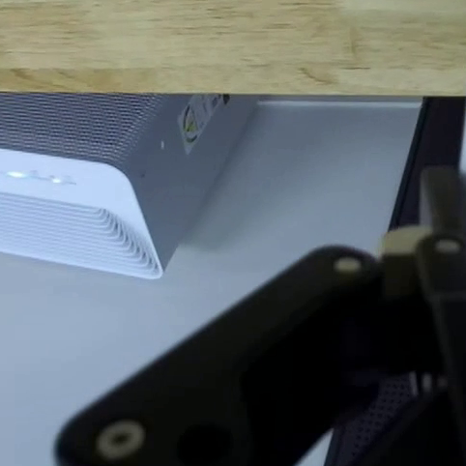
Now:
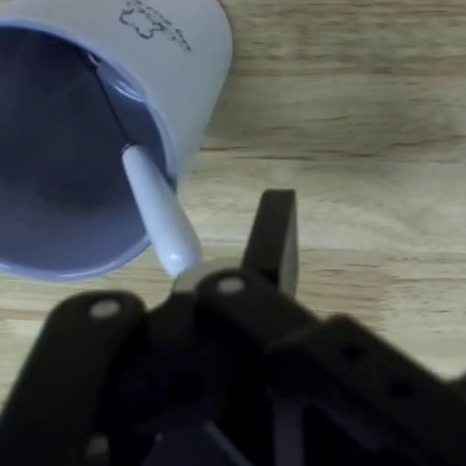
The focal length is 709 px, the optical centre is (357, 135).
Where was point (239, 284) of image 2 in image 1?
on the gripper
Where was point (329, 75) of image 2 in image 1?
out of view
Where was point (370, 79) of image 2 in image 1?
out of view
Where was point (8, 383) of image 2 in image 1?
[336, 61]
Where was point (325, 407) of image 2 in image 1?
on the gripper
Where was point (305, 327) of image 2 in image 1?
on the gripper
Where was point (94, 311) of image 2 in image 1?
on the gripper
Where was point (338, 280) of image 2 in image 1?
out of view
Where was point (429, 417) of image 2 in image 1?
on the gripper
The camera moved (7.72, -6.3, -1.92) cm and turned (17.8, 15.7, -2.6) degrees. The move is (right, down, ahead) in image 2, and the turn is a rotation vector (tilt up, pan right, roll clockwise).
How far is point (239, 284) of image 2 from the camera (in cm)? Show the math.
Same point in image 1: it moves with the camera, so can't triangulate
Depth by eye ≈ 11.6 cm
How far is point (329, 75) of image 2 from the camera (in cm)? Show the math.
Same point in image 1: out of view, so can't triangulate
Depth by eye ≈ 33.0 cm
